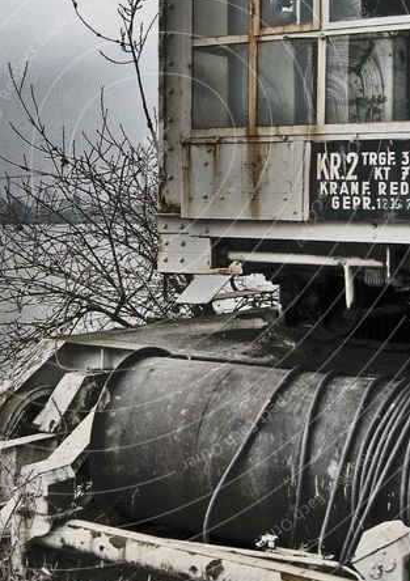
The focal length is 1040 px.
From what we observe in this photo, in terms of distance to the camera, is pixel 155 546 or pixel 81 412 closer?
pixel 155 546

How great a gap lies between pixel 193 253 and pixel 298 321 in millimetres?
980

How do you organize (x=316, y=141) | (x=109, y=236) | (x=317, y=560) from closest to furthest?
(x=317, y=560)
(x=316, y=141)
(x=109, y=236)

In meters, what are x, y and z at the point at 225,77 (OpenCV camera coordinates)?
(0.12, -1.23, 5.96)

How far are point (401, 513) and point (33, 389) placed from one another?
2.37 meters

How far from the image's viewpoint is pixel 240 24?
5.89 meters

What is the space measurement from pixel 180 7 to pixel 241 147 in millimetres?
967

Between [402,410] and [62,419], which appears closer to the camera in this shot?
[402,410]

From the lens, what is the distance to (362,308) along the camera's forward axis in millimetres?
6232

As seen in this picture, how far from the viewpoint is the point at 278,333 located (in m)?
6.62

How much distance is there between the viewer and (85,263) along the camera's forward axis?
33.1 feet

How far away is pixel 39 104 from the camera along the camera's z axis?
32.0 ft

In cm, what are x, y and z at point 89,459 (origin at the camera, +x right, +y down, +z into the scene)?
(-58, 85, 537)

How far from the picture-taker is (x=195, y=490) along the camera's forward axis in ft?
16.9

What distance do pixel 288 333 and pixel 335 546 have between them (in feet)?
6.43

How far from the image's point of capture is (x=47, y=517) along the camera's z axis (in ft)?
16.7

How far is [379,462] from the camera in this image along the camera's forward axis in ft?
15.3

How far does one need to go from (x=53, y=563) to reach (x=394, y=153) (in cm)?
266

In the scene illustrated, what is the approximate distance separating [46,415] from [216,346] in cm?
134

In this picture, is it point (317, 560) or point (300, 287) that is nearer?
point (317, 560)

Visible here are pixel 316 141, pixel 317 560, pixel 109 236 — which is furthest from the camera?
pixel 109 236

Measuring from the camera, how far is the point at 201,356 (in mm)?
5989

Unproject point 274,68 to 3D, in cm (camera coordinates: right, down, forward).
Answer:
(39, -123, 576)
